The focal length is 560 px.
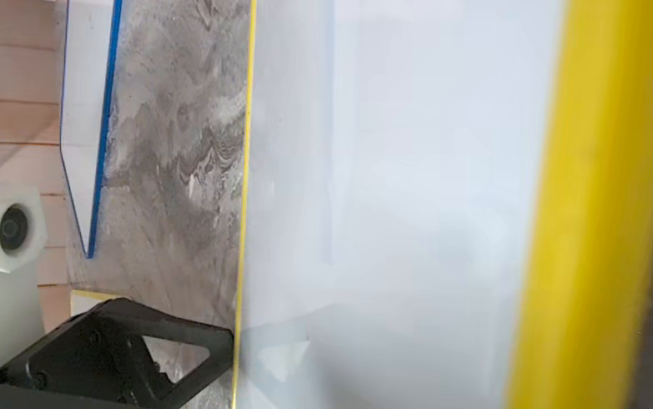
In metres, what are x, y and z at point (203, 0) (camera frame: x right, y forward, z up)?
(-0.066, 0.289, 0.097)

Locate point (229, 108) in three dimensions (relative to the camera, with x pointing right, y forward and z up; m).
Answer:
(-0.048, 0.265, 0.042)

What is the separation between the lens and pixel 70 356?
0.760ft

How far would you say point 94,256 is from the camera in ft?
1.803

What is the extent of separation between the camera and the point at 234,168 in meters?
0.262

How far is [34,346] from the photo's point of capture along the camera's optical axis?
0.736 ft

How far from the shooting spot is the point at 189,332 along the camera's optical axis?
25.7cm

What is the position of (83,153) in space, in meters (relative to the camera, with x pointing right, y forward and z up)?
(-0.255, 0.558, 0.050)

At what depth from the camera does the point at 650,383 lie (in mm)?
113

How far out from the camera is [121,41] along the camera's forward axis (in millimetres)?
425

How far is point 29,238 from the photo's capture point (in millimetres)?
222

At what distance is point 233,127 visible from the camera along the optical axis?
26.3cm
